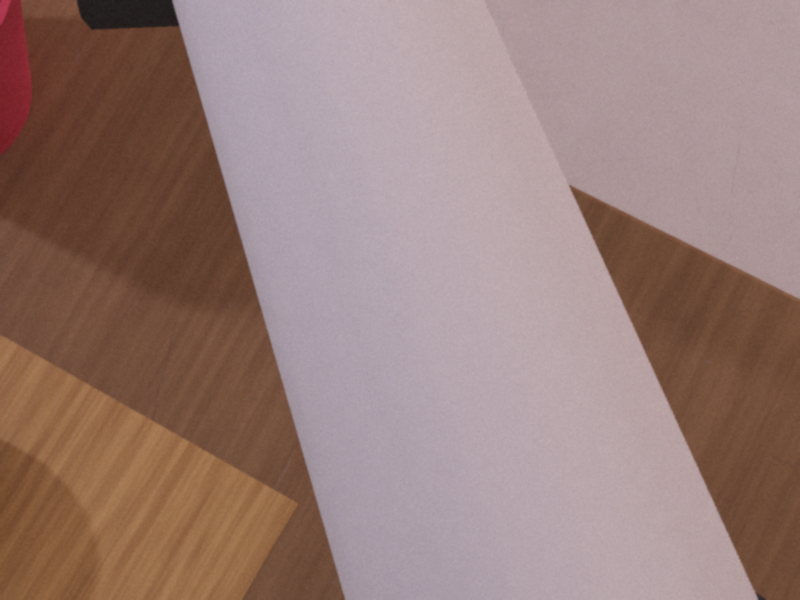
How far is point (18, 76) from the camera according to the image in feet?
2.538

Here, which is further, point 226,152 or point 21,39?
point 21,39

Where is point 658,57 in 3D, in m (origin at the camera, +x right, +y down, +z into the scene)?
(0.202, -0.189, 1.708)

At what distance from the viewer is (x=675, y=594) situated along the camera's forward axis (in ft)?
1.341

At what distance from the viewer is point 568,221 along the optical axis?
0.496 metres

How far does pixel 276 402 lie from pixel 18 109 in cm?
14.3

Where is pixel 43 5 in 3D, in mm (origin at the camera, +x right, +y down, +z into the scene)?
(-136, -112, 834)

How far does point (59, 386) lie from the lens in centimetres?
79.4

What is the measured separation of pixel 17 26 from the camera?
0.741 metres

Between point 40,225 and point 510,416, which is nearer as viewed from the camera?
point 510,416

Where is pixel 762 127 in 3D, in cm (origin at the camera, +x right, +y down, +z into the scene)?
(28.1, -13.3, 169.2)

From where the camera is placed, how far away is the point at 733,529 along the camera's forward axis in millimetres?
779

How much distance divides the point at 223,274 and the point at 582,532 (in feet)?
1.332

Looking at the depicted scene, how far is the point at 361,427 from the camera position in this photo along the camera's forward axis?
17.93 inches

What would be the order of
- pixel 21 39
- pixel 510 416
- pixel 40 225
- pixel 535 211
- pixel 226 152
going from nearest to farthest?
pixel 510 416
pixel 535 211
pixel 226 152
pixel 21 39
pixel 40 225

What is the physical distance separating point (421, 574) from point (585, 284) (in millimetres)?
85

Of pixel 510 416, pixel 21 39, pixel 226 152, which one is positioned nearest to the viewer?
pixel 510 416

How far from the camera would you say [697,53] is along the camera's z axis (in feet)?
5.606

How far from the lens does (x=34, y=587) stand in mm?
775

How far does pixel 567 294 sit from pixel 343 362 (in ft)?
0.164

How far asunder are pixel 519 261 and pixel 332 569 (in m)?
0.326

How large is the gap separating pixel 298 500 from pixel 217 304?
0.259 feet

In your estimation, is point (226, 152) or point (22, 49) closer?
point (226, 152)
